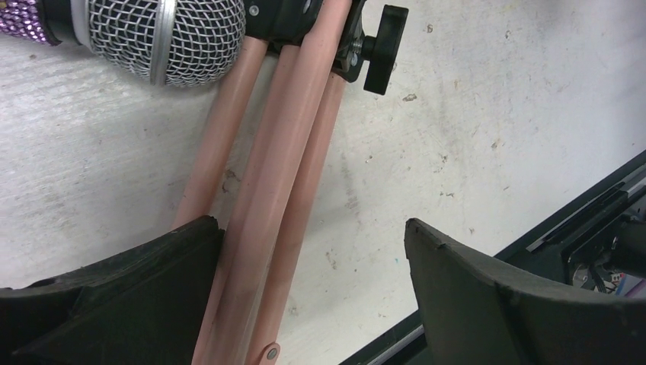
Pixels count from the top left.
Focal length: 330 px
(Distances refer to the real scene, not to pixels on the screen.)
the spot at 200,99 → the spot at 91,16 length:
5.8 cm
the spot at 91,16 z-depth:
9.7 cm
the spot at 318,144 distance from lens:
15.6 cm
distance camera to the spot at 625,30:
31.8 cm
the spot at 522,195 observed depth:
28.8 cm
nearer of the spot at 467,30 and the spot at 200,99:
The spot at 200,99
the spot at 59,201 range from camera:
13.5 cm
